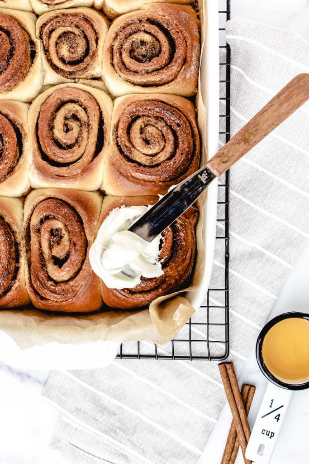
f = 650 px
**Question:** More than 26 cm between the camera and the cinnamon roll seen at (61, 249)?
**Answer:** yes

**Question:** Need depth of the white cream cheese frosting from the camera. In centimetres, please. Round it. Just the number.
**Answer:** 45

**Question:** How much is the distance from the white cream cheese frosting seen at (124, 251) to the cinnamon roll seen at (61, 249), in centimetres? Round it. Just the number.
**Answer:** 6

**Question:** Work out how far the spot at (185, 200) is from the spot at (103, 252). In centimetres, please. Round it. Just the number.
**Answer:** 7

